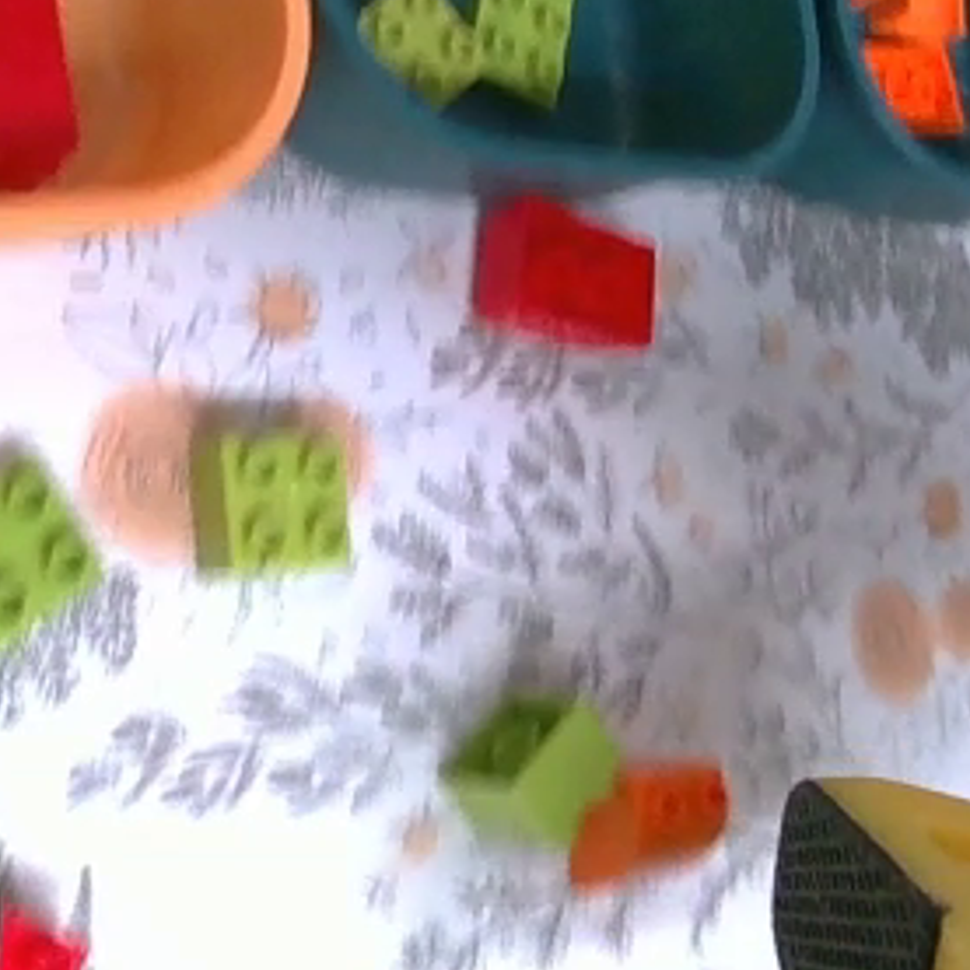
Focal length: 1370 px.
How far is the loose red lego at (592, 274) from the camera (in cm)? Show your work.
Real span ≈ 5.3 cm
Edge pixels: (475, 265), (657, 279)
Apparent span = √((657 - 475)² + (279 - 265)²) = 183 px
Depth = focal length · real span / apparent span = 1370 · 5.3 / 183 = 39.7 cm
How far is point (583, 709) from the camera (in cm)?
33.3
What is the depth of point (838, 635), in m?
0.431
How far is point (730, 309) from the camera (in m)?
0.434
